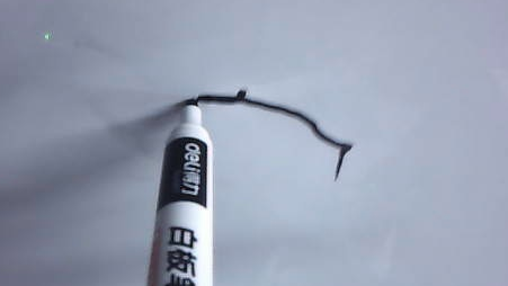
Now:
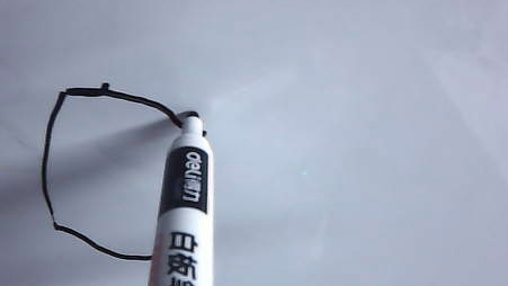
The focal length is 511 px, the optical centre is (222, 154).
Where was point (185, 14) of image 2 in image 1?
[344, 13]
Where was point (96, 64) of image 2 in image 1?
[233, 69]
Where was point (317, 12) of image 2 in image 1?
out of view
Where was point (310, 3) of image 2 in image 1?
[501, 2]
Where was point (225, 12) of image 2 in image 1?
[394, 12]
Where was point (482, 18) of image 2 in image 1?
out of view
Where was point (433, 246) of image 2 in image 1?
out of view
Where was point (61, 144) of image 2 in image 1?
hidden
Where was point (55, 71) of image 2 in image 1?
[187, 75]
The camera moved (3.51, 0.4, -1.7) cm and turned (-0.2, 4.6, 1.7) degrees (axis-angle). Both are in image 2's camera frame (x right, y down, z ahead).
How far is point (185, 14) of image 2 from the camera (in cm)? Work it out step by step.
Match in image 1: (344, 13)
Lens distortion: small
Corrected for the turn = (344, 13) rotated by (0.2, -4.6, -1.7) degrees = (297, 10)
Shift in x = 297 - 185 = 112 px
Pixels from centre = 297 - 222 = 75 px
Depth = (focal length · move right - pixels from centre · move ahead) / shift = (511 · 3.51 - 75 · (-1.7)) / 112 = (1793.61 - (-127.5)) / 112 = 1921.11 / 112 = 17.2 cm
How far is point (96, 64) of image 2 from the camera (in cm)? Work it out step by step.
Match in image 1: (233, 69)
Lens distortion: small
Corrected for the turn = (233, 69) rotated by (0.2, -4.6, -1.7) degrees = (189, 67)
Shift in x = 189 - 96 = 93 px
Pixels from centre = 189 - 222 = -33 px
Depth = (focal length · move right - pixels from centre · move ahead) / shift = (511 · 3.51 - (-33) · (-1.7)) / 93 = (1793.61 - 56.1) / 93 = 1737.51 / 93 = 18.7 cm
